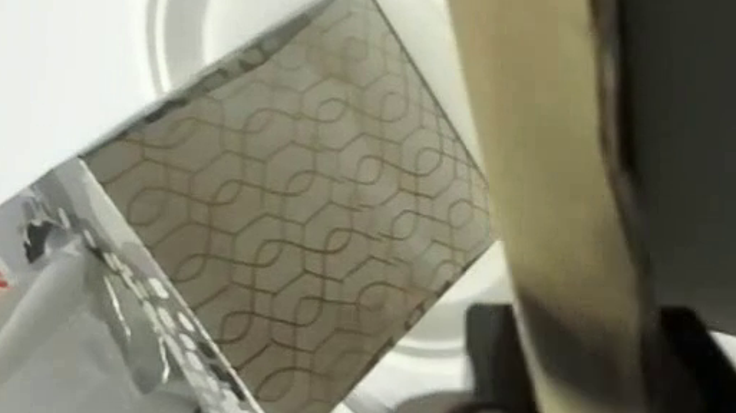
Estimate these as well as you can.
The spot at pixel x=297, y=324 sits 33.5 cm from the camera.
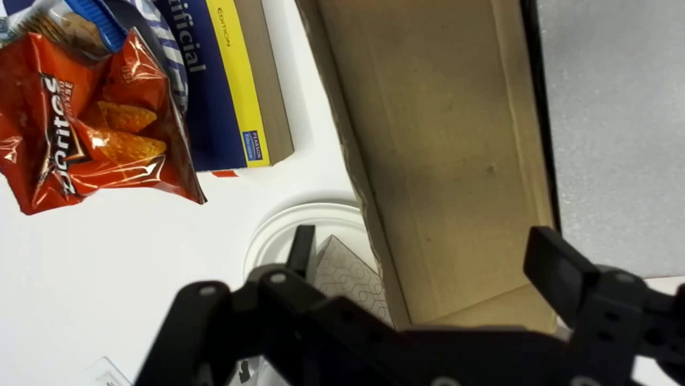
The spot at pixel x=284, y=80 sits 35.8 cm from the camera.
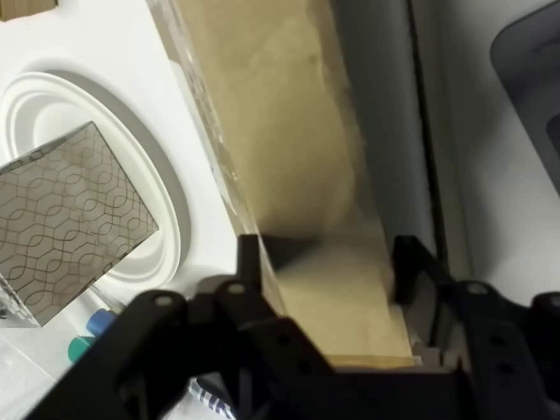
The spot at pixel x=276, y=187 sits 15.0 cm from the camera.
